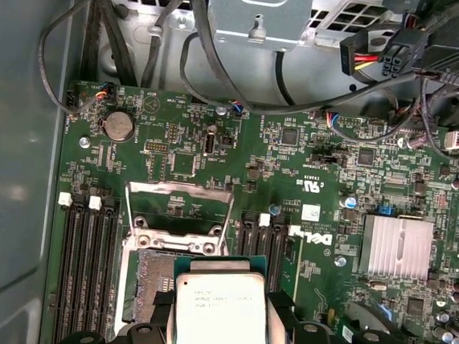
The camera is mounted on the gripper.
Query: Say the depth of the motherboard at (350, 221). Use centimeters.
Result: That's 23.3 cm.
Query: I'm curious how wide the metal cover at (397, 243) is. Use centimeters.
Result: Around 4.6 cm across.
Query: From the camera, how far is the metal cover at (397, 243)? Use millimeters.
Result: Close to 221 mm.
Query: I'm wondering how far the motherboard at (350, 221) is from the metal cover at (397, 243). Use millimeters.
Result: Straight line: 33 mm.
